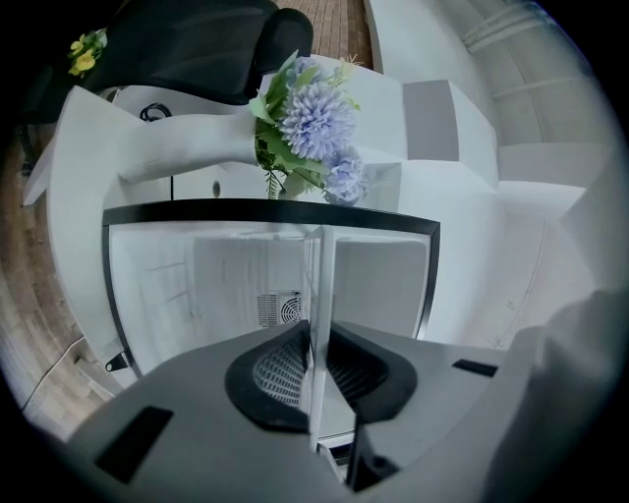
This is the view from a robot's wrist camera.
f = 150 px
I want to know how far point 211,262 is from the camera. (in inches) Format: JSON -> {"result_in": 11.0}
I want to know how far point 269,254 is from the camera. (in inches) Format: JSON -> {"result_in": 12.3}
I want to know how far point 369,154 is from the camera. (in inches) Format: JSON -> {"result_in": 18.8}
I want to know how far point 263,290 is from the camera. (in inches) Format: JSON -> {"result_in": 12.4}
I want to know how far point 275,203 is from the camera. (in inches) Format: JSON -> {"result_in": 4.8}
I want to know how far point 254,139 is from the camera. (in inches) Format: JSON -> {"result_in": 5.2}
